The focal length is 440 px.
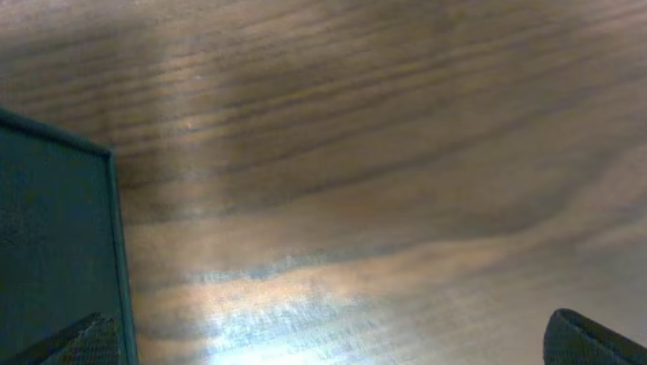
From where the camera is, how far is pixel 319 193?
0.173 meters

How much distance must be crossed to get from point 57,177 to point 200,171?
5.3cm

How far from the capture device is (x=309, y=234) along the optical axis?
0.562 ft

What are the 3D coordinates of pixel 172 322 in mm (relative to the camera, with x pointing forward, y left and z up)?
(168, 58, -53)

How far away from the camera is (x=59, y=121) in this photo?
0.581ft

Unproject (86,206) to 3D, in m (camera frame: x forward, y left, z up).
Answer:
(0.145, 0.078, -0.008)

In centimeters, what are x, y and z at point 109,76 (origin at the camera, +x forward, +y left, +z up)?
(17.9, 8.7, 4.3)

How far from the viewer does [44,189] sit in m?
0.124

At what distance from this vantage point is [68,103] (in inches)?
7.00

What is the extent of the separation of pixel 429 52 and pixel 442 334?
111 mm

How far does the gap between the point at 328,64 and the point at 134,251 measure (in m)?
0.107

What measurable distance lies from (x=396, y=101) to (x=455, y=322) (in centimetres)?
8.9

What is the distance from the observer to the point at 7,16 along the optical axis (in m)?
0.182

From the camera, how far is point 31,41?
181 mm

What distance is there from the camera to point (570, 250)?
170 mm

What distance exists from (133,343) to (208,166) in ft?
0.238

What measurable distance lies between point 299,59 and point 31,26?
11.2cm

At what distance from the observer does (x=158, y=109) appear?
0.177m
